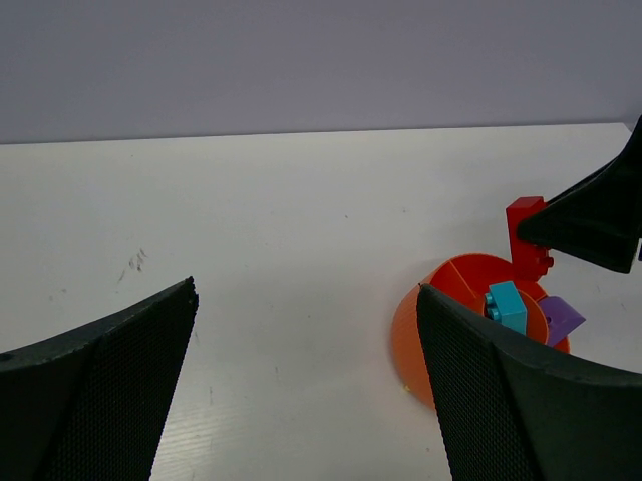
Prompt: Kindly provide the distance between the surface at (161,195) and the surface at (108,59). Use mm.
Response: 148 millimetres.

Prompt: At what distance from the camera does the surface at (150,88) appear in mm?
Response: 435 millimetres.

Prompt: what depth is the surface at (130,285) at
Use mm.
Response: 396 millimetres.

